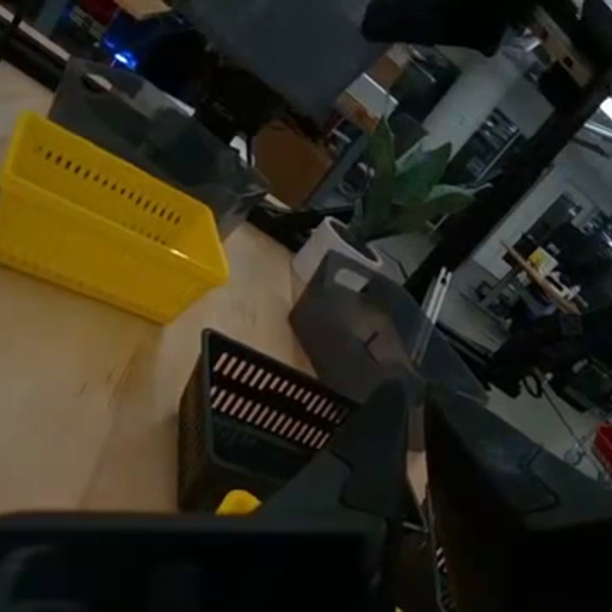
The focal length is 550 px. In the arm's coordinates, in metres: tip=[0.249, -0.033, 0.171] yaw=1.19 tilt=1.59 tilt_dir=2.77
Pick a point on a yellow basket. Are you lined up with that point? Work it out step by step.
Yellow basket: pixel (99, 228)
Spot straight below the gripper: below the picture
Offset right in the picture ≈ -0.137 m
Offset up in the picture ≈ 0.248 m
Picture right, in the arm's axes = (cos(yaw), sin(yaw)) = (cos(1.19), sin(1.19)) = (0.372, 0.928)
Picture up, in the arm's axes = (-sin(yaw), cos(yaw)) = (-0.928, 0.372)
Move = offset right × picture right + offset up × picture up = -0.137 × (0.372, 0.928) + 0.248 × (-0.928, 0.372) = (-0.281, -0.035) m
Goal = tip + move = (0.249, -0.033) + (-0.281, -0.035) = (-0.032, -0.068) m
Length of the move = √((-0.281)² + (-0.035)²) = 0.283 m
Lined up (within 0.02 m)? 0.283 ≥ 0.02, so no
